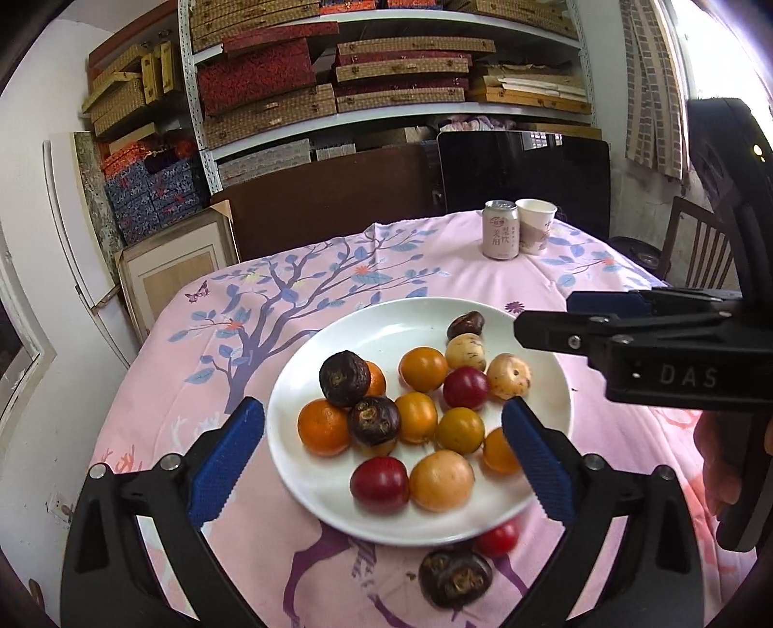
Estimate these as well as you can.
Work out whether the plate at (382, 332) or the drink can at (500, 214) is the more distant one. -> the drink can
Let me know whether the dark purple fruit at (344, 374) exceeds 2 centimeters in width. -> yes
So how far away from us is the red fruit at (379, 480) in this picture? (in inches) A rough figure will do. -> 7 inches
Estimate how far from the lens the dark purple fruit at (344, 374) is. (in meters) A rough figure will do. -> 0.21 meters
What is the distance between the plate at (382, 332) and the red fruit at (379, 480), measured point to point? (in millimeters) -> 183 millimeters
